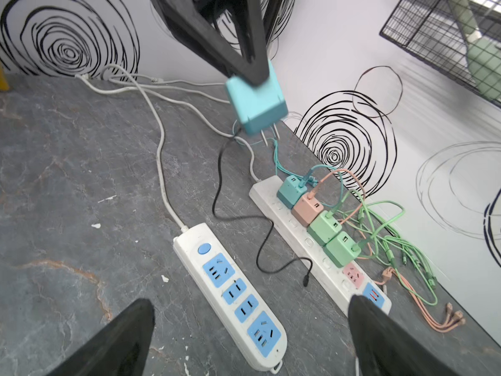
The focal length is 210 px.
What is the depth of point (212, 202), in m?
0.387
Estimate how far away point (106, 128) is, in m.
0.402
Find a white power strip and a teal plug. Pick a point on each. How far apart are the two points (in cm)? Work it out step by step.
White power strip: at (254, 326), depth ≈ 25.5 cm
Teal plug: at (258, 103), depth ≈ 17.0 cm
Difference in the image plane ≈ 22.0 cm
Depth difference = 25.5 − 17.0 = 8.5 cm
Total distance = √(difference in the image plane² + depth difference²) = √(22.0² + 8.5²) = 23.6 cm
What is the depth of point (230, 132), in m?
0.559
